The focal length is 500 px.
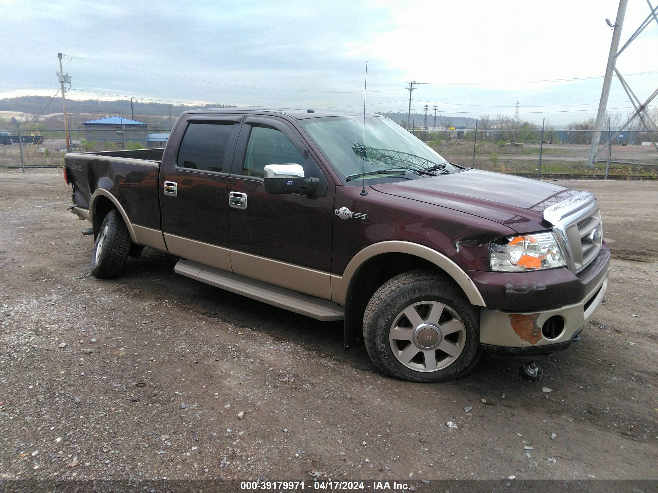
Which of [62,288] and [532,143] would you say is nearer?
[62,288]

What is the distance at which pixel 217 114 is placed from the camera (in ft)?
15.4

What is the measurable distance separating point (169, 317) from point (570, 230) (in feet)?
11.6

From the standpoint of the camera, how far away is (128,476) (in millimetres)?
2566

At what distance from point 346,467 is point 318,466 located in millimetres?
147

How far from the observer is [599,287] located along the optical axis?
3.47 m

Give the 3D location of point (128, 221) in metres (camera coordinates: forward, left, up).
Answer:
(5.46, 2.20, 0.27)

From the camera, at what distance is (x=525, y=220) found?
3.05 metres

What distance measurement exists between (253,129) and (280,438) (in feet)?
8.49

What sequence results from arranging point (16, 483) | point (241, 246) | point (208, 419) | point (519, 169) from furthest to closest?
1. point (519, 169)
2. point (241, 246)
3. point (208, 419)
4. point (16, 483)

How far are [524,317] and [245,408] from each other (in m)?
1.83

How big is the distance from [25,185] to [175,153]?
12.3m

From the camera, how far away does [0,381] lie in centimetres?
351

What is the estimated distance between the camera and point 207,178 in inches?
176

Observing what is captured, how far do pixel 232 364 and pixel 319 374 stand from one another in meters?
0.69

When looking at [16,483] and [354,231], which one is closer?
[16,483]

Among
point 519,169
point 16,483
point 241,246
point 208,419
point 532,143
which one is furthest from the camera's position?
point 532,143

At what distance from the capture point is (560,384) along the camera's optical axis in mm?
3508

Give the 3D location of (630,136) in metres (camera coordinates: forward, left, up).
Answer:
(28.14, -17.07, 6.26)

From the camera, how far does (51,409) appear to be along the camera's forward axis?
317cm

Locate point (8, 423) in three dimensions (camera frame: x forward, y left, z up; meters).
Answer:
(3.02, 1.94, -1.08)

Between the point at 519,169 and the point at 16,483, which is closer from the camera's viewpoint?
the point at 16,483

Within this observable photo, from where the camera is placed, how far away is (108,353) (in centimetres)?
396
